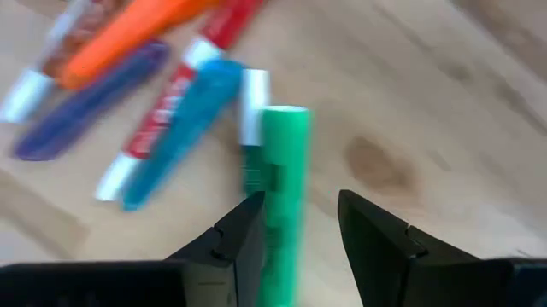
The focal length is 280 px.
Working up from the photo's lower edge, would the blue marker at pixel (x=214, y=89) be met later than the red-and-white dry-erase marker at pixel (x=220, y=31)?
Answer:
no
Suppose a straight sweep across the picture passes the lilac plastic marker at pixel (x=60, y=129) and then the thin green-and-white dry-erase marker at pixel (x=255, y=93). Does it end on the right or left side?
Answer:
right
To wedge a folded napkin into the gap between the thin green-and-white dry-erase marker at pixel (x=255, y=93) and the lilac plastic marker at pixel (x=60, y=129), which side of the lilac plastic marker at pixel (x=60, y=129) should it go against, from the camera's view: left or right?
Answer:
right
